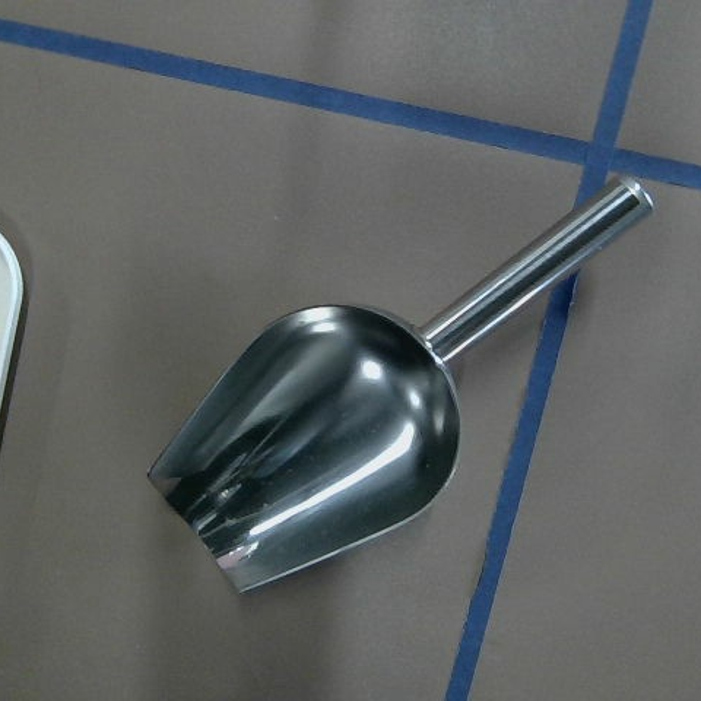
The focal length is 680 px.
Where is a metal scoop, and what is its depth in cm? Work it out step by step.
Position in the image: (316, 438)
Edges: (198, 535), (638, 186)
Apparent size = √((638 - 198)² + (535 - 186)²) = 562 px
Actual size ≈ 23.0 cm
Depth = focal length · actual size / apparent size = 680 · 23.0 / 562 = 27.8 cm
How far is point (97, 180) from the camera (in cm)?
31.1
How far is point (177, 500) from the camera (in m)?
0.30
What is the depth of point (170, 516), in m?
0.32
